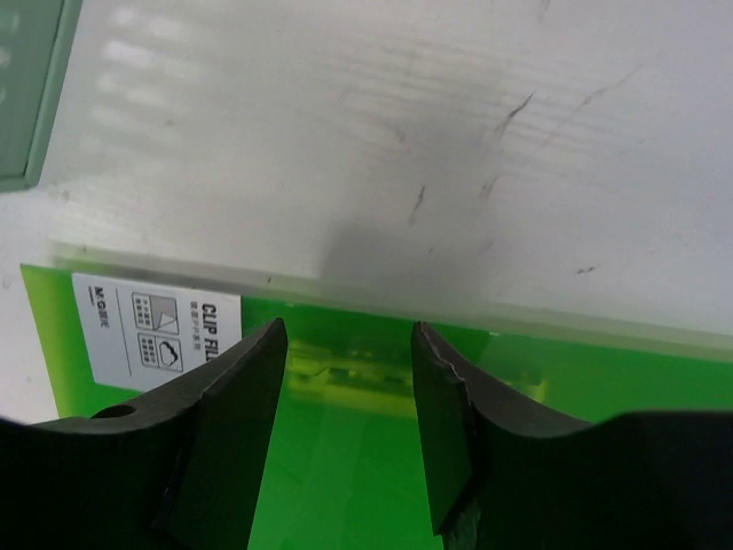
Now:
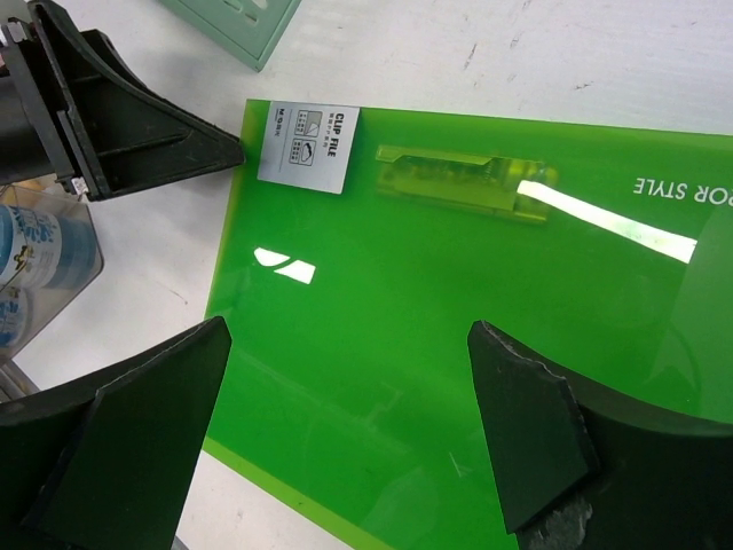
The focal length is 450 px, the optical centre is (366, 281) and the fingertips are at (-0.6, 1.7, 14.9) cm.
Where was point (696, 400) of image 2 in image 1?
out of view
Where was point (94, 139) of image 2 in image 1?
out of view
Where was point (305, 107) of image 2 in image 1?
[141, 288]
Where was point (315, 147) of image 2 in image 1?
[181, 348]
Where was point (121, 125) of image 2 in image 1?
out of view
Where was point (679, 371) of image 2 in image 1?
out of view
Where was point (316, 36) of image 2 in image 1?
[128, 130]
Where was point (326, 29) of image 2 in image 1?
[144, 121]
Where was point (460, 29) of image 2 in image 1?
[396, 156]
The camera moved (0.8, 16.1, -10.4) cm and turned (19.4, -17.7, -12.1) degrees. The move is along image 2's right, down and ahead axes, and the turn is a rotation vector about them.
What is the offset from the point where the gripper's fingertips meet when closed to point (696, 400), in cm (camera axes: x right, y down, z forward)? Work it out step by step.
Same point in image 1: out of view, so can't triangulate
Depth by eye ≈ 18.8 cm
Right of the camera ≈ 14.0 cm
Down from the camera ≈ 5.1 cm
Offset = (right, down, depth) - fingertips = (14.0, 5.1, 18.8) - (-0.6, 1.7, 14.9) = (14.6, 3.4, 3.9) cm
Would closing now pinch that exact spot? no
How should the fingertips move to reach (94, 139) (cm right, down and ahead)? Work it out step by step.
Same point in image 1: out of view, so can't triangulate
Depth by eye ≈ 25.0 cm
Right of the camera ≈ -15.3 cm
Down from the camera ≈ -8.0 cm
Offset = (right, down, depth) - fingertips = (-15.3, -8.0, 25.0) - (-0.6, 1.7, 14.9) = (-14.7, -9.7, 10.1) cm
Would closing now pinch that exact spot? no
